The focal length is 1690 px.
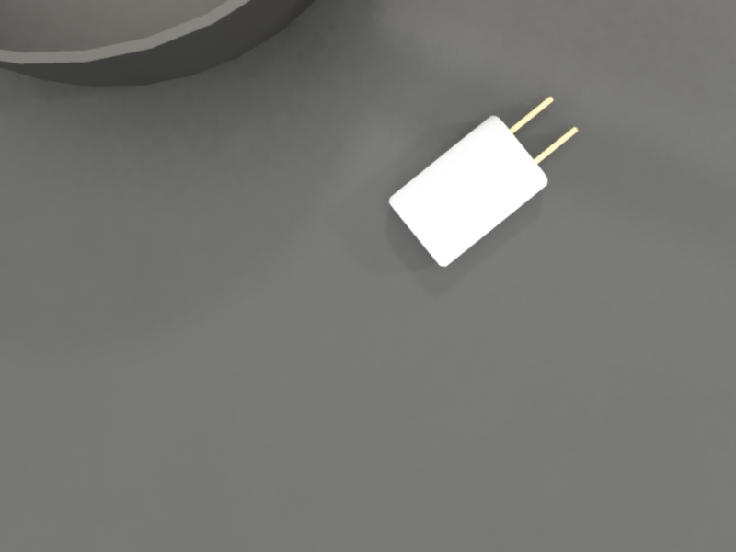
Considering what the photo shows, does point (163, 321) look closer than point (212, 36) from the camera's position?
No

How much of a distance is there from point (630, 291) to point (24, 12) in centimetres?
22.1

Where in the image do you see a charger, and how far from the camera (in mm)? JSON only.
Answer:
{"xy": [471, 188], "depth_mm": 546}

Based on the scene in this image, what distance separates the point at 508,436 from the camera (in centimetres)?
56.7

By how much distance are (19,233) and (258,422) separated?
0.334 feet

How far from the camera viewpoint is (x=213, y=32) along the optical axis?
46.8cm

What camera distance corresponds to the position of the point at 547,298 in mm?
565

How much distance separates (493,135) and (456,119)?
0.073 feet

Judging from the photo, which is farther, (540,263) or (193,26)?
(540,263)

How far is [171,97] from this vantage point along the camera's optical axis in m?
0.563

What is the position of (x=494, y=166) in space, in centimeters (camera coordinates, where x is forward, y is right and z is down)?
(54.5, 4.1, -3.5)

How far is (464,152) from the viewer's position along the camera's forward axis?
1.791 feet

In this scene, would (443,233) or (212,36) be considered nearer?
(212,36)

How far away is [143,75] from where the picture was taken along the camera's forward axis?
0.526m

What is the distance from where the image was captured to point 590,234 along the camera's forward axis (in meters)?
0.565

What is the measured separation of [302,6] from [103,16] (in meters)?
0.067

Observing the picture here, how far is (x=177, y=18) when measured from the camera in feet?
1.832

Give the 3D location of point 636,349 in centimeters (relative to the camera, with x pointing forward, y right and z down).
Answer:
(56.6, 9.0, 2.4)
